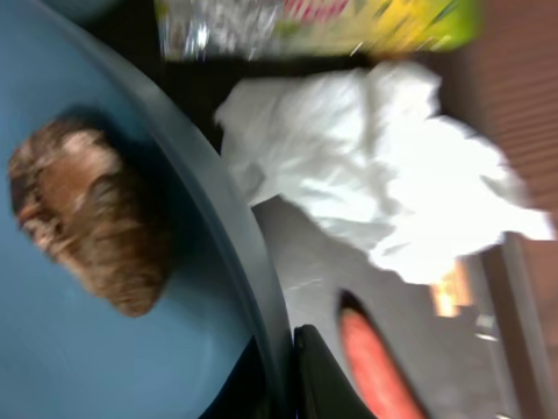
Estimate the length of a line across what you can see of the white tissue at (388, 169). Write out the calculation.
Real size ≈ 7.6 cm
Edge pixels: (351, 245), (434, 76)
Size in pixels = √((434 − 351)² + (245 − 76)²) = 188 px
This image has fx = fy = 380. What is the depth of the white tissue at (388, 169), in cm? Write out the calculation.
Distance from the camera = focal length × real size / size in pixels = 380 × 7.6 / 188 = 15.4 cm
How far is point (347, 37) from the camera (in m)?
0.147
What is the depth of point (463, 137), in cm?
14.7
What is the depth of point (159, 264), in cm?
11.4
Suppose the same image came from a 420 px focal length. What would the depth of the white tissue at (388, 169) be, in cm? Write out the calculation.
Distance from the camera = focal length × real size / size in pixels = 420 × 7.6 / 188 = 17.0 cm
